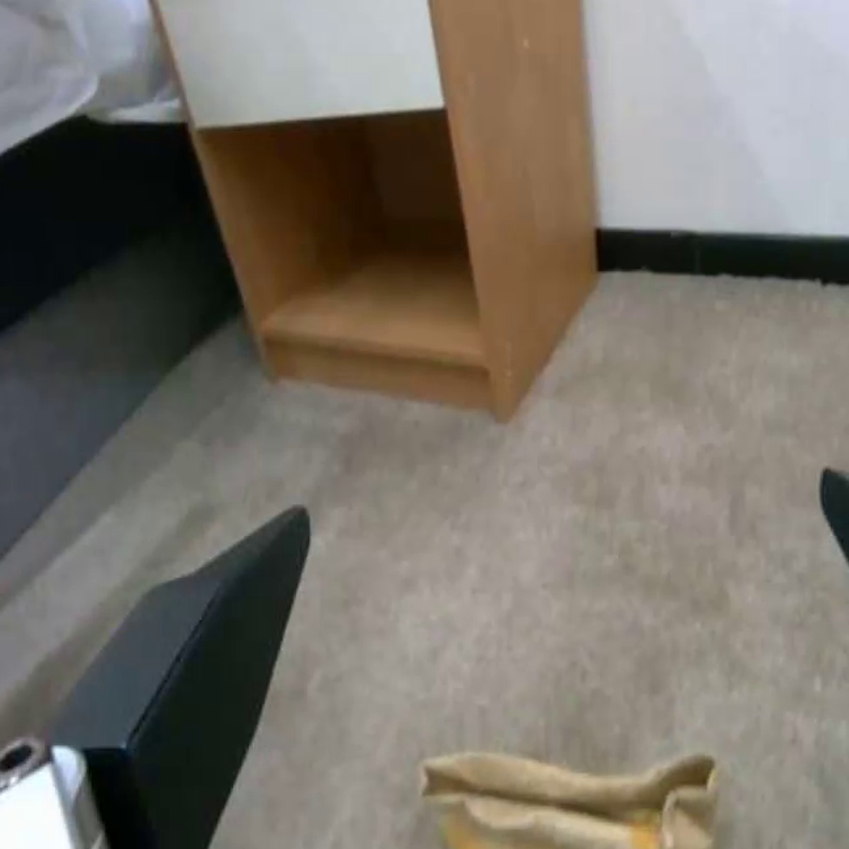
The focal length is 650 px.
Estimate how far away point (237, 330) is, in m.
1.082
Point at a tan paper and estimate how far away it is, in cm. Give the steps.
Position in the image: (577, 827)
Edge pixels: (438, 829), (715, 833)
Span in pixels = sqrt((715 - 438)^2 + (833 - 829)^2) = 277 px
True span ≈ 17.7 cm
Distance from the camera = focal length * true span / span in pixels = 650 * 17.7 / 277 = 41.5 cm
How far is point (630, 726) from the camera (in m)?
0.485
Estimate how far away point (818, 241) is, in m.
0.842
